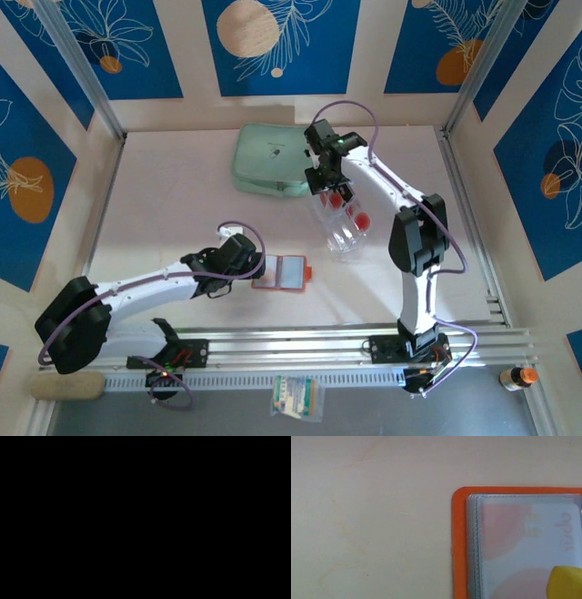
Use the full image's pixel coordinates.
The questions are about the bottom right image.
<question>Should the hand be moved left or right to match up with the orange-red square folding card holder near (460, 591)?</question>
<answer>Right!</answer>
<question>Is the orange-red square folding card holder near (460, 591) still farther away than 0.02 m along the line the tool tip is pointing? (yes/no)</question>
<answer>Yes.</answer>
